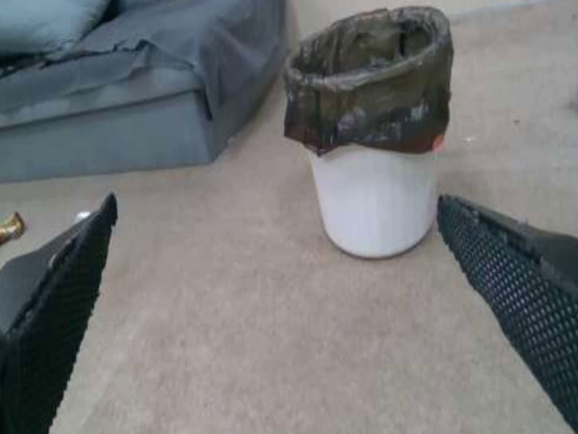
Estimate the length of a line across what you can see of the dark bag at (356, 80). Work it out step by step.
Real span ≈ 23.8 cm
Edge pixels: (285, 82), (450, 79)
Apparent span = √((450 - 285)² + (82 - 79)²) = 165 px
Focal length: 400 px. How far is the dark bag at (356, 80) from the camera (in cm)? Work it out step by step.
Distance from the camera = focal length × real span / apparent span = 400 × 23.8 / 165 = 57.7 cm
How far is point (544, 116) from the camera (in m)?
0.836
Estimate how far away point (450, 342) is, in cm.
53.6
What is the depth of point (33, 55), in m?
1.539
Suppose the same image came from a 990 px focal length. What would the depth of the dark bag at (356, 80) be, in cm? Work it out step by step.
Distance from the camera = focal length × real span / apparent span = 990 × 23.8 / 165 = 142.8 cm
